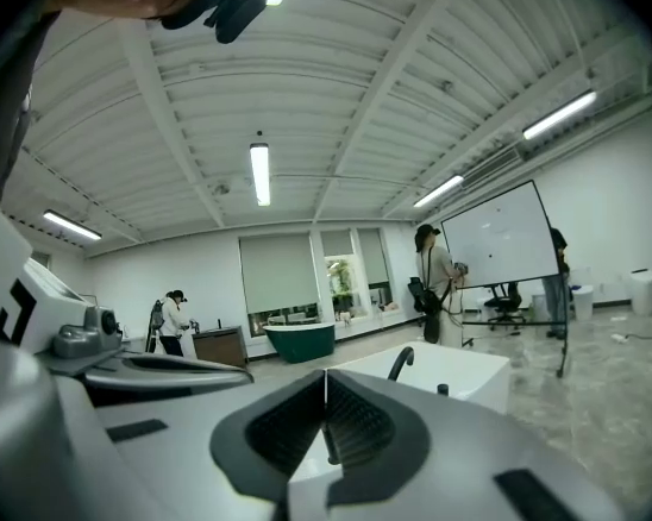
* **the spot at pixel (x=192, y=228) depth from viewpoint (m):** 3.09
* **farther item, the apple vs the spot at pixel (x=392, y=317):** not in the image
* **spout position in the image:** (x=401, y=362)
